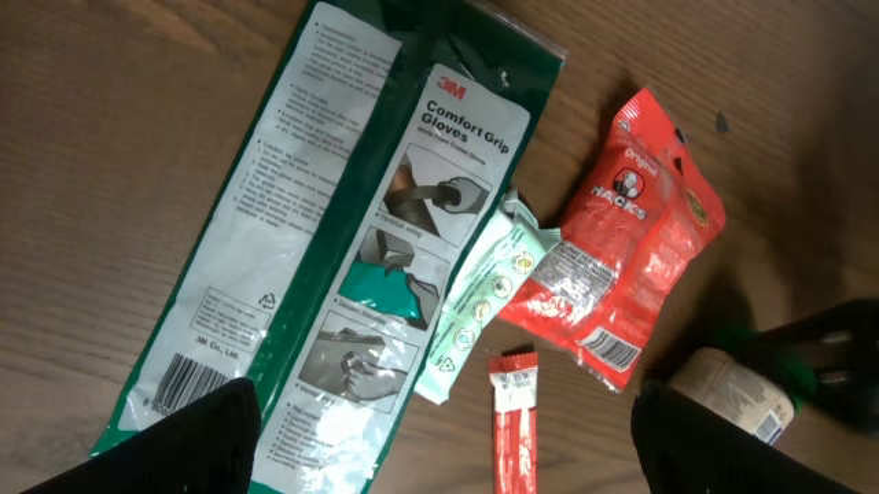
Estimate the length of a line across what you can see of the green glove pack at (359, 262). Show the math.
Physical size: about 12.7 cm
Edge pixels: (219, 195), (442, 301)
Apparent size = sqrt((442 - 219)^2 + (301 - 195)^2) = 247 px
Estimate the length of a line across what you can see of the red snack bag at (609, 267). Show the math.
Physical size: about 15.3 cm
Edge pixels: (561, 347), (685, 145)
Apparent size = sqrt((685 - 561)^2 + (347 - 145)^2) = 237 px
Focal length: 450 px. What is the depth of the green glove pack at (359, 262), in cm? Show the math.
Distance from the camera = focal length * physical size / apparent size = 450 * 12.7 / 247 = 23.1 cm
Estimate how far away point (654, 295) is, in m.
0.28
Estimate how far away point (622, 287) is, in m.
0.27
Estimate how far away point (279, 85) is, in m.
0.23
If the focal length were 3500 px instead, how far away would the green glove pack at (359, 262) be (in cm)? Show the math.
Distance from the camera = focal length * physical size / apparent size = 3500 * 12.7 / 247 = 180.0 cm
